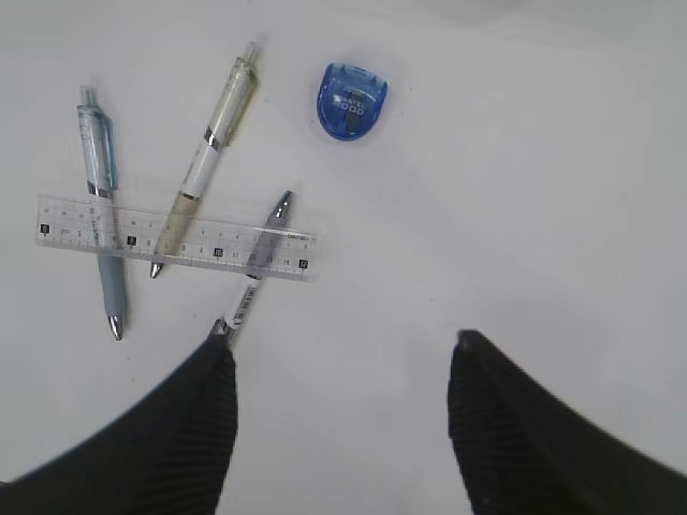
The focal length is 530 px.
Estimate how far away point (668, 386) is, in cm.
32.9
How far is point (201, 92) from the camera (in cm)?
30.8
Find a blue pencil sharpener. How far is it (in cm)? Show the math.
Pixel: (351, 102)
Edge pixels: (338, 139), (360, 68)
Span in pixels = √((360 − 338)² + (139 − 68)²) = 74 px
Physical span ≈ 4.1 cm
Depth = focal length × physical span / span in pixels = 530 × 4.1 / 74 = 29.4 cm
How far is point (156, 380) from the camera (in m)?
0.332
